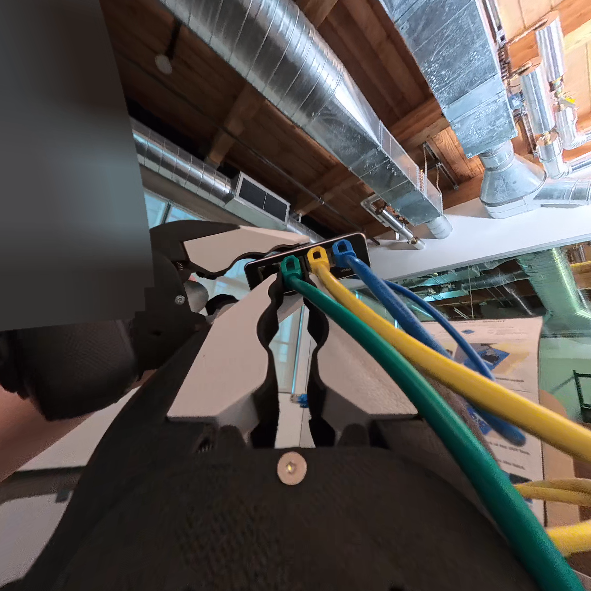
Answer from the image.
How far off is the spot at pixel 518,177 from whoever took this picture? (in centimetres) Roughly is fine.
210 centimetres.
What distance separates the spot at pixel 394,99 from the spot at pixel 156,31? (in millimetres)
Looks like 2037 millimetres.
